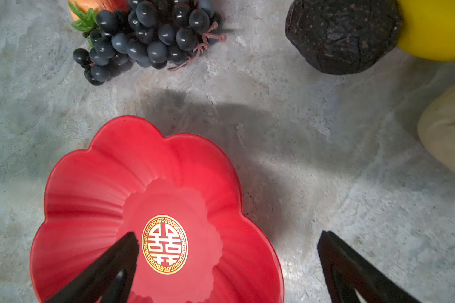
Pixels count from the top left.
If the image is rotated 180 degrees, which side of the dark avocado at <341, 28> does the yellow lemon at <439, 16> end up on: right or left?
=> Left.
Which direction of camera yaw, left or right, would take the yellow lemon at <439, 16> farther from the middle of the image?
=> Left.
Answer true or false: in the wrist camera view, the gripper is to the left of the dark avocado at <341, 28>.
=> True.
